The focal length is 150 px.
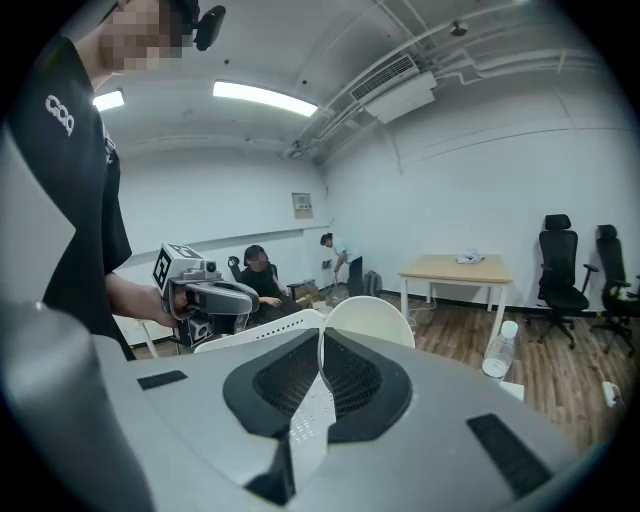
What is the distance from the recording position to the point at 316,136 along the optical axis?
8.006 feet

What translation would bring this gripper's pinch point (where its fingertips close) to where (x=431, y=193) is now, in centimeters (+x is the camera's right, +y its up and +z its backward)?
(155.2, 92.9, -165.8)

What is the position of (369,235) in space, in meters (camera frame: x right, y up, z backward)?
(0.902, 0.382, -2.745)

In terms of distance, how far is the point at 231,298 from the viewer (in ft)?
0.56

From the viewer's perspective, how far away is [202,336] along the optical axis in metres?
0.20

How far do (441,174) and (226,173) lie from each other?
3387mm

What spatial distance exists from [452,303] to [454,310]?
0.523ft

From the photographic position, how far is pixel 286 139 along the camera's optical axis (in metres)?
2.39

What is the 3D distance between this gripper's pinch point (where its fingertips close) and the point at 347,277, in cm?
331.6

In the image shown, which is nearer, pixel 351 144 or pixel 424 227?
pixel 424 227

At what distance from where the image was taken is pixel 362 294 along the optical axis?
110.12 inches

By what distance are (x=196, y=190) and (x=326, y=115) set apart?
2454 mm

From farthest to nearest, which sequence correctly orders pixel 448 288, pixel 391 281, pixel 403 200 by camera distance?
pixel 391 281 > pixel 403 200 > pixel 448 288

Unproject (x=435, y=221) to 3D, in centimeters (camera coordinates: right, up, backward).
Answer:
(160.1, 48.4, -180.7)

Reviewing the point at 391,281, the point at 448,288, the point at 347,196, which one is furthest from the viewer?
the point at 347,196

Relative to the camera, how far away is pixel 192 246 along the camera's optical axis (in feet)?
6.67

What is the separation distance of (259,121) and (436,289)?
12.870ft

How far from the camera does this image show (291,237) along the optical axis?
3.02 m

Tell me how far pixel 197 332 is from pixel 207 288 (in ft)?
0.28

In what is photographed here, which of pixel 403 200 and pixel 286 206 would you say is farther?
pixel 286 206

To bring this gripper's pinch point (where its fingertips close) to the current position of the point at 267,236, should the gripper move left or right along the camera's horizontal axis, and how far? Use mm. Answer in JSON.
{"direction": "left", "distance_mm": 1003}

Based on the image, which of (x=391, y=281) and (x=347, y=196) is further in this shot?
(x=347, y=196)

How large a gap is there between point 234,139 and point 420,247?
3430 millimetres

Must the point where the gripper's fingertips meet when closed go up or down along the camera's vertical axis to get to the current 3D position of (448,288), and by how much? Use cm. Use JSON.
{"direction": "down", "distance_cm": 41.4}

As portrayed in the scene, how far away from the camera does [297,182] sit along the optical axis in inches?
119.64

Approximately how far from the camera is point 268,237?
276.7cm

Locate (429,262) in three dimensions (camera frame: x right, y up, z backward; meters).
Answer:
(1.276, -0.077, -1.567)
